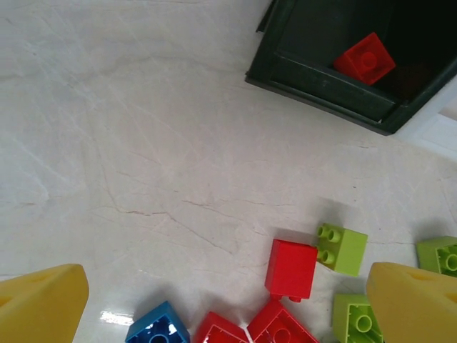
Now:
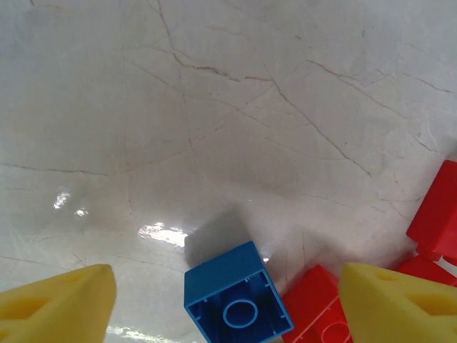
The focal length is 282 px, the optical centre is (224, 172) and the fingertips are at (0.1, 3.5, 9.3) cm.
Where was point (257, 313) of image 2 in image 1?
[168, 341]
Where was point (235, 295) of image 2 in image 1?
[154, 332]
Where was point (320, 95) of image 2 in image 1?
[193, 216]
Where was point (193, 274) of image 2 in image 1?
[133, 324]
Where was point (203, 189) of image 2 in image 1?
[137, 273]
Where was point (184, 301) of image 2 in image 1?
[125, 338]
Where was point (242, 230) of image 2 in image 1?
[163, 295]
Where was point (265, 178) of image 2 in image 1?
[171, 263]
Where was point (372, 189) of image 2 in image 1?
[235, 261]
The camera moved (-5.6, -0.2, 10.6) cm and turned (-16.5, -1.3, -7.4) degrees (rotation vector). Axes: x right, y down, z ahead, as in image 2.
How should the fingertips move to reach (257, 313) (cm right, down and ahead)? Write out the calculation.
Same point in image 1: (168, 341)
Lens distortion: small
Without the rotation = (168, 341) rotated by (16.5, 1.3, 7.4) degrees = (167, 237)
Parallax in x = 167 - 257 = -90 px
Pixels from centre = 167 - 224 = -57 px
Depth = (focal length * move right - pixels from centre * move ahead) / parallax = (282 * (-5.6) - (-57) * 10.6) / (-90) = (-1579.2 - (-604.2)) / (-90) = -975 / (-90) = 10.8 cm
Right of the camera = (x - centre x) * depth / focal length = (257 - 224) * 10.8 / 282 = 1.3 cm
Down from the camera = (y - centre y) * depth / focal length = (313 - 172) * 10.8 / 282 = 5.4 cm
Offset = (right, down, depth) - fingertips = (1.3, 5.4, 10.8) - (0.1, 3.5, 9.3) = (1.2, 1.9, 1.5) cm
Would the fingertips close on that exact spot? no
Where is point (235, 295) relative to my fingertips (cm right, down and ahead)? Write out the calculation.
Same point in image 1: (154, 332)
Lens distortion: small
Without the rotation = (154, 332) rotated by (16.5, 1.3, 7.4) degrees = (155, 229)
Parallax in x = 155 - 235 = -80 px
Pixels from centre = 155 - 224 = -69 px
Depth = (focal length * move right - pixels from centre * move ahead) / parallax = (282 * (-5.6) - (-69) * 10.6) / (-80) = (-1579.2 - (-731.4)) / (-80) = -847.8 / (-80) = 10.6 cm
Right of the camera = (x - centre x) * depth / focal length = (235 - 224) * 10.6 / 282 = 0.4 cm
Down from the camera = (y - centre y) * depth / focal length = (295 - 172) * 10.6 / 282 = 4.6 cm
Offset = (right, down, depth) - fingertips = (0.4, 4.6, 10.6) - (0.1, 3.5, 9.3) = (0.3, 1.1, 1.3) cm
Would the fingertips close on that exact spot? maybe
